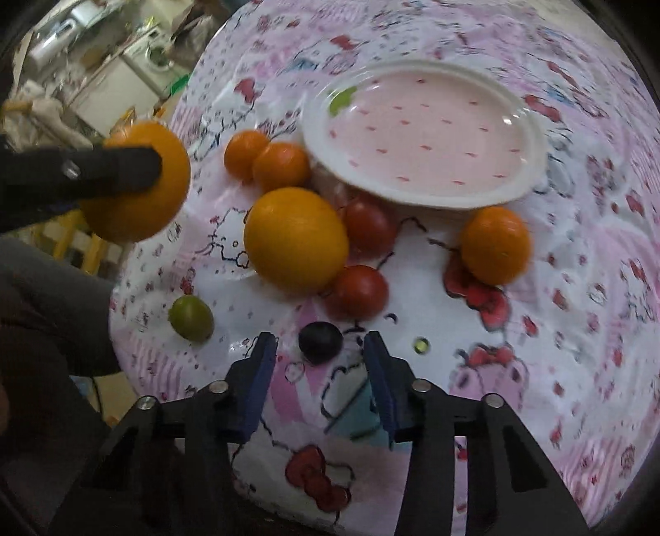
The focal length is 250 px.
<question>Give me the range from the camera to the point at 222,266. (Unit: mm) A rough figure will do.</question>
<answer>Somewhere near 177 mm.</answer>
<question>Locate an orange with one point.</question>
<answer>295,240</answer>
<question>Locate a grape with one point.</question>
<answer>192,318</answer>
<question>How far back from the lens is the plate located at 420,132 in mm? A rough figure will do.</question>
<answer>Maybe 177 mm.</answer>
